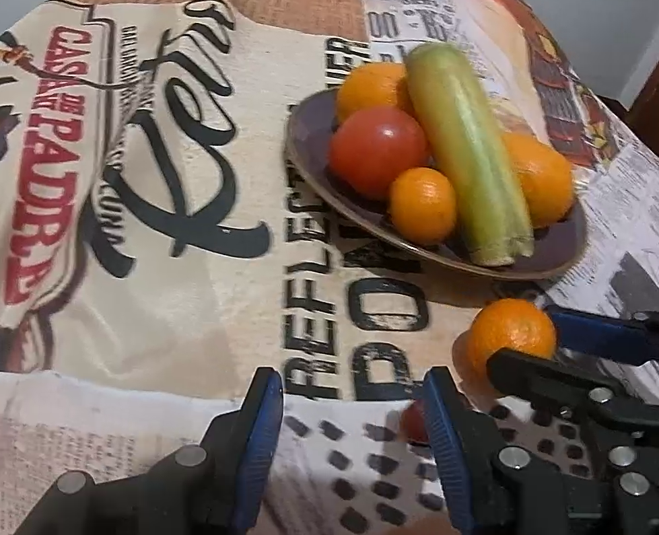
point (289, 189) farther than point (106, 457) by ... 0.10 m.
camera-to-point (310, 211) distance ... 0.21 m.
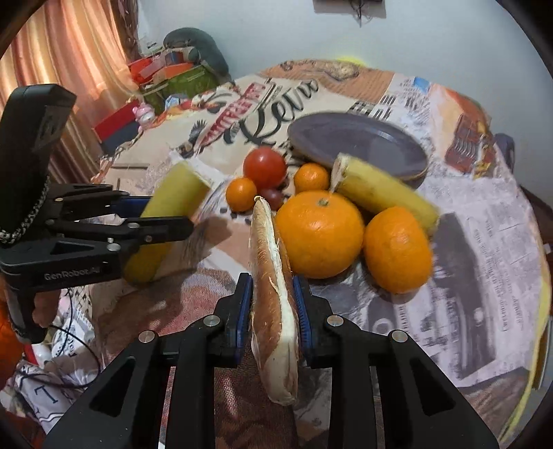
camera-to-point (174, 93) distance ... 1.12 m.
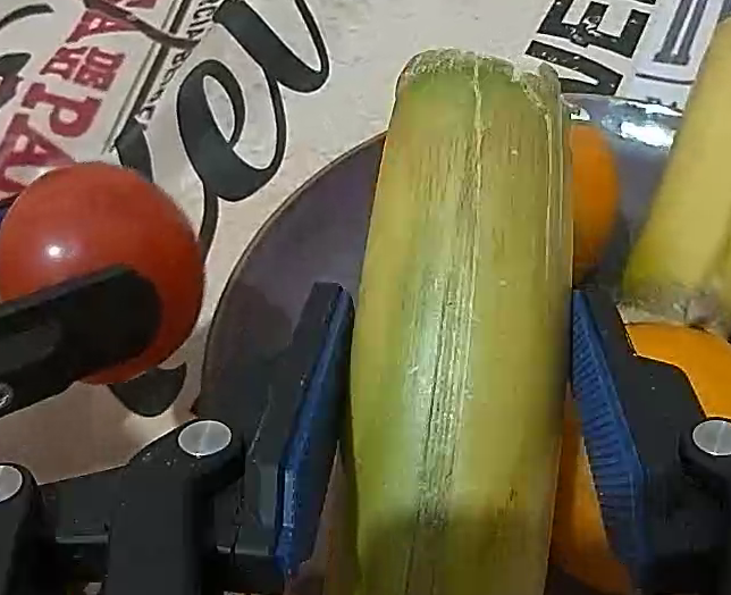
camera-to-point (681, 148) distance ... 0.18 m.
